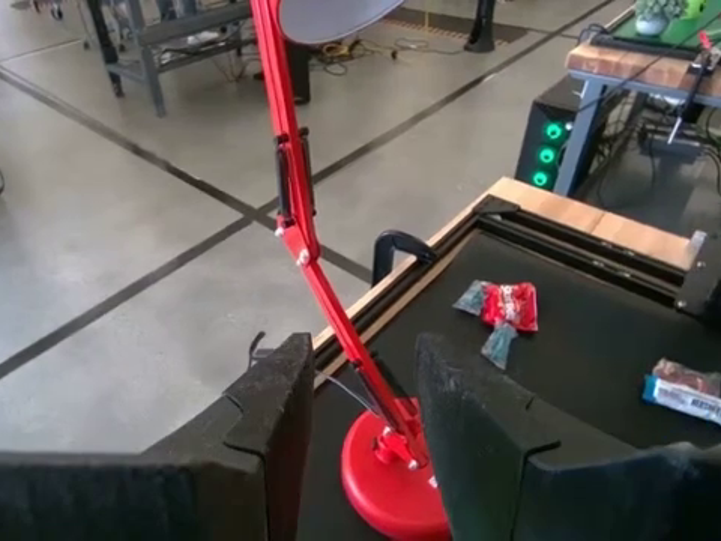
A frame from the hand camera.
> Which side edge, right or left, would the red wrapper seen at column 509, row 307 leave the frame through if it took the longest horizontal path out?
Left.
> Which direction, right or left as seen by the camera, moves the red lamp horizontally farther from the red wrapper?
Left.
